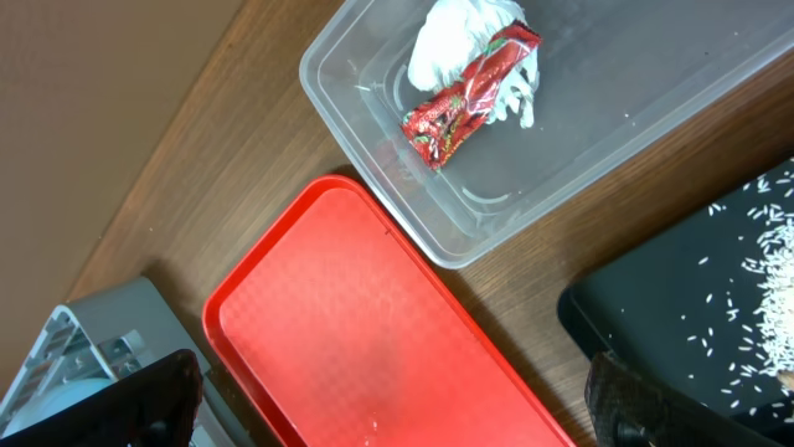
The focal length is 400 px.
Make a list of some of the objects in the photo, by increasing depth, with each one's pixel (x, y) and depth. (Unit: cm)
clear plastic container: [617, 76], 29.6 cm
black tray: [678, 308], 30.5 cm
red shiny wrapper: [436, 128], 33.6 cm
red plastic tray: [333, 325], 43.8 cm

